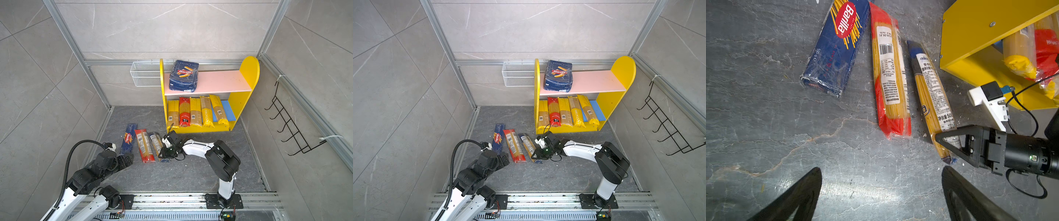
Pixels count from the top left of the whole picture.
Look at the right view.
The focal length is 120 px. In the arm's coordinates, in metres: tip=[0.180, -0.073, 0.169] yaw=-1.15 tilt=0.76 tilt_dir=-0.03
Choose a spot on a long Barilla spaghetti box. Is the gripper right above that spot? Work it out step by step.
Long Barilla spaghetti box: at (836, 47)
Going straight down, the gripper lands at: (848, 149)
Error right in the picture ≈ -0.036 m
Error up in the picture ≈ 0.171 m
Picture right, in the arm's axes = (cos(yaw), sin(yaw)) = (cos(-1.15), sin(-1.15)) = (0.408, -0.913)
Picture up, in the arm's axes = (-sin(yaw), cos(yaw)) = (0.913, 0.408)
Move = error right × picture right + error up × picture up = -0.036 × (0.408, -0.913) + 0.171 × (0.913, 0.408) = (0.141, 0.103) m
Goal = tip + move = (0.180, -0.073) + (0.141, 0.103) = (0.321, 0.030) m
Length of the move = √(0.141² + 0.103²) = 0.175 m
Lined up (within 0.02 m)? 0.175 ≥ 0.02, so no
